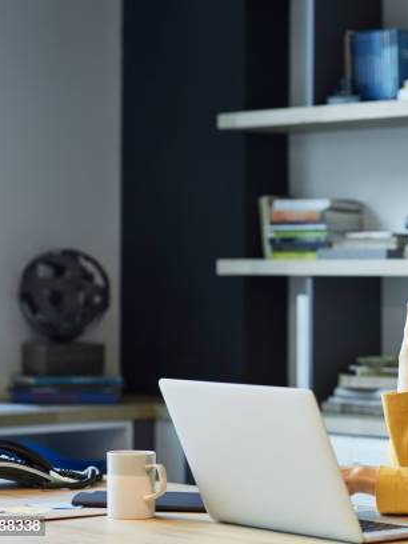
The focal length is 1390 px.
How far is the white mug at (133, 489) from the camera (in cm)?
222.9
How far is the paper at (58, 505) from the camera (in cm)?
235.2
